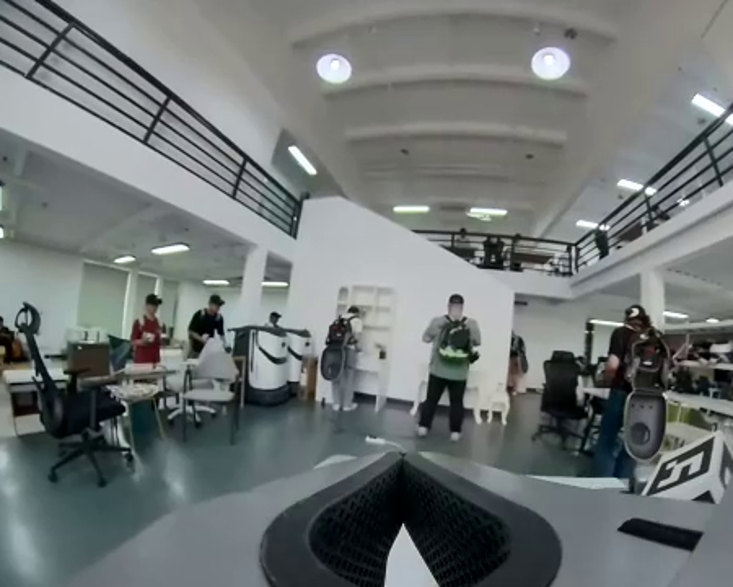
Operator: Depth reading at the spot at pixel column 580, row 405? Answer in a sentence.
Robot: Along the camera's viewing axis, the spot at pixel column 580, row 405 is 212 centimeters out.
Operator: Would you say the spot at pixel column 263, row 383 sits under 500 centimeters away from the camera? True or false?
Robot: True.
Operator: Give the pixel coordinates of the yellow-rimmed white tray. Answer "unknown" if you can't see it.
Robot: unknown
